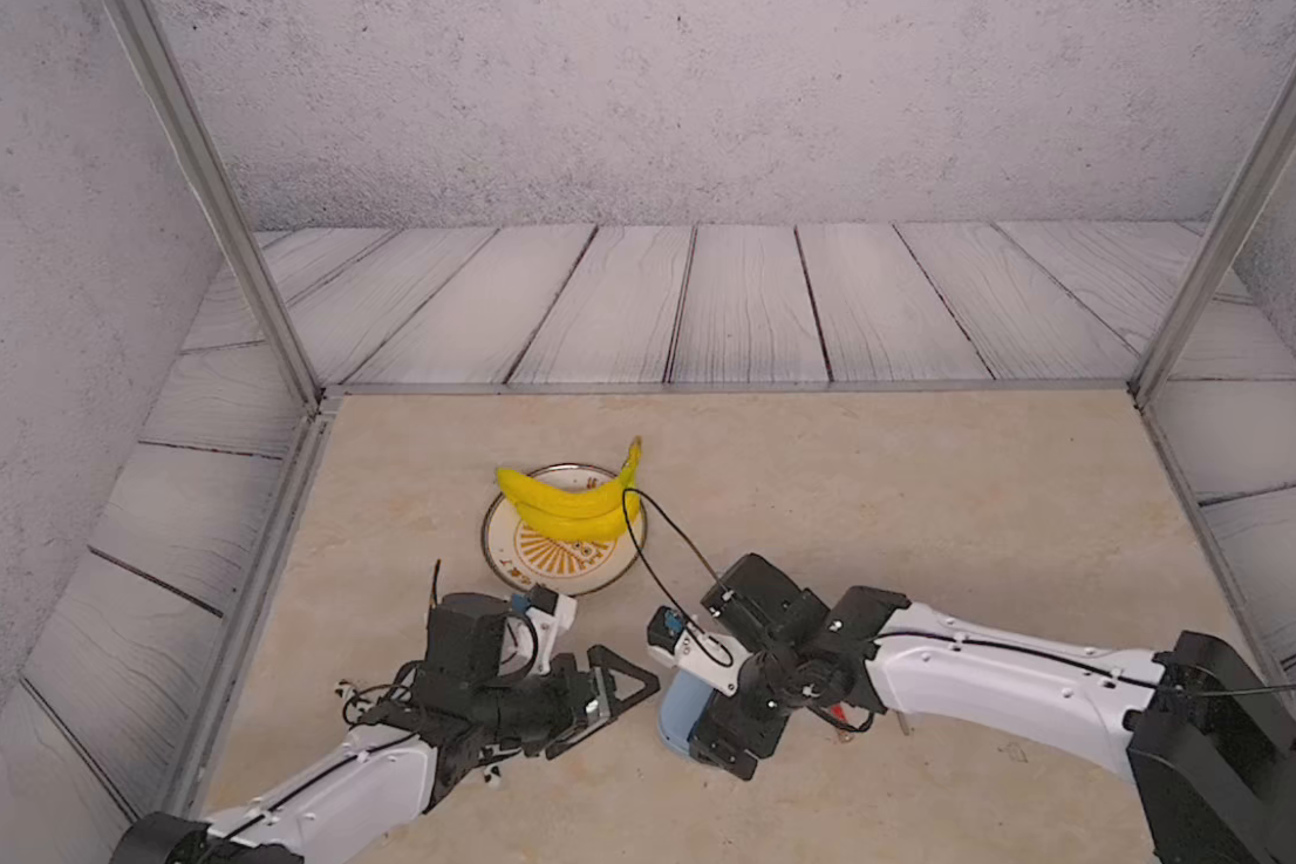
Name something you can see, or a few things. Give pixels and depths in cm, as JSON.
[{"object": "round patterned plate", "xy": [526, 553], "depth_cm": 105.5}, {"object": "yellow banana bunch", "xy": [595, 514], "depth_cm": 104.1}]
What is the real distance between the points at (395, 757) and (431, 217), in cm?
69.2
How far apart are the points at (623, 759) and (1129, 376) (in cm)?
88.8
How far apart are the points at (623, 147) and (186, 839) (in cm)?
79.9
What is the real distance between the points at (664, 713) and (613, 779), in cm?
9.9
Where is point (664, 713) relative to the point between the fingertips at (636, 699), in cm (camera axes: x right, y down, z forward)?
2.7, 1.2, -0.5
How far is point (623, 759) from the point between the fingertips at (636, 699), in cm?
9.0
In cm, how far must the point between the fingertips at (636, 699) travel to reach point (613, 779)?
9.7
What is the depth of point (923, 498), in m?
1.119
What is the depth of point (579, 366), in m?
1.247
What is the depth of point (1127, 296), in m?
1.164
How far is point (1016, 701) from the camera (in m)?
0.527
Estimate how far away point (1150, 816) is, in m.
0.474
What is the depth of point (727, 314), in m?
1.175
